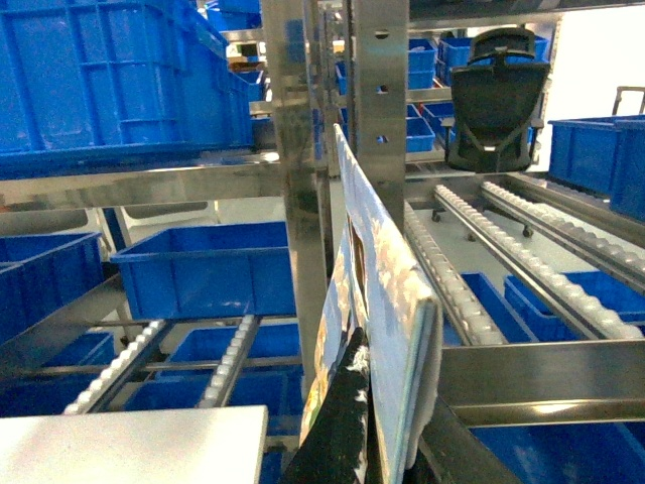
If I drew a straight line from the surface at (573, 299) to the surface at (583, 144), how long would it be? 70.4 cm
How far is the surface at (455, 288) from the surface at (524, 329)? 65.5 cm
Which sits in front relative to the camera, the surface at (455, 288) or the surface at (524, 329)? the surface at (455, 288)
